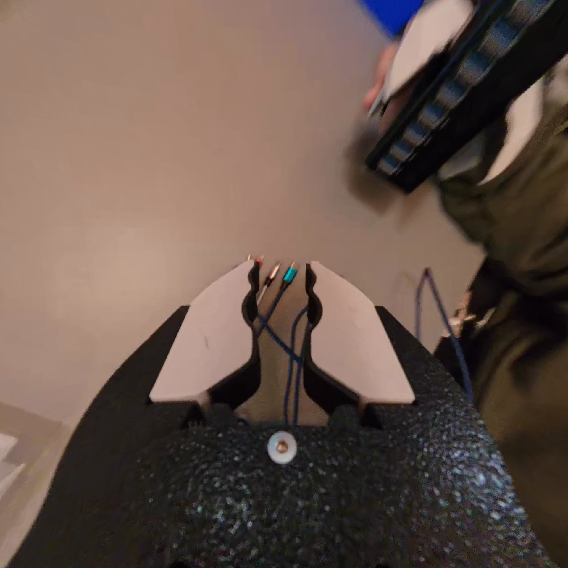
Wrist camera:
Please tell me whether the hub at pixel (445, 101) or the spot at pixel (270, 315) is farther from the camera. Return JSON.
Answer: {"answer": "spot at pixel (270, 315)"}
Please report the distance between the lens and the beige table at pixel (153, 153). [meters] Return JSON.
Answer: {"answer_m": 0.206}
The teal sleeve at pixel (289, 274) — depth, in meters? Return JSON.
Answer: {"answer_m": 0.237}
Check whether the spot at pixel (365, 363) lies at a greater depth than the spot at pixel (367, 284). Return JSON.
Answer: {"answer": false}
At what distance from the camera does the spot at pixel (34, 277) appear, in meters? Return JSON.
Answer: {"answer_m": 0.183}
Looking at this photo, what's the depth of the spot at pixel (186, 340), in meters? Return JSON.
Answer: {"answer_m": 0.078}
